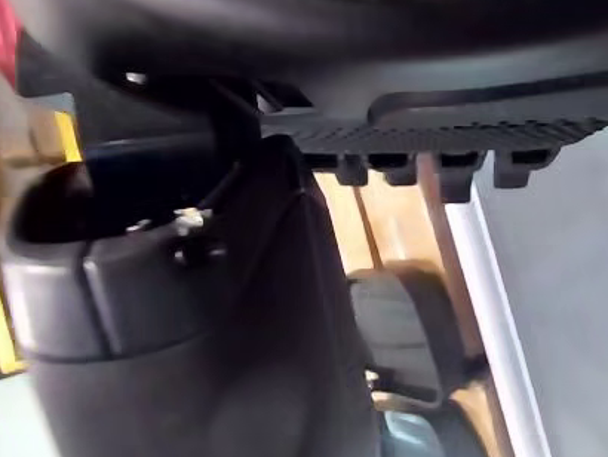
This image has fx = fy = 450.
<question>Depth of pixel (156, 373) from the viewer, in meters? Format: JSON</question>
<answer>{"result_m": 0.051}</answer>
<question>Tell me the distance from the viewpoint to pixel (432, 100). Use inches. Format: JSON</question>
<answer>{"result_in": 2.4}</answer>
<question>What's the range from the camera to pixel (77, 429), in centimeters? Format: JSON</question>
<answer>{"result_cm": 5.4}</answer>
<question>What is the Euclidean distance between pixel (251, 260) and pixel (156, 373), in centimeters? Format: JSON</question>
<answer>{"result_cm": 1.6}</answer>
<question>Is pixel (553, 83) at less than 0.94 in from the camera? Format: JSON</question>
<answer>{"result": false}</answer>
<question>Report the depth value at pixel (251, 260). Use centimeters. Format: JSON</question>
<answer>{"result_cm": 5.9}</answer>
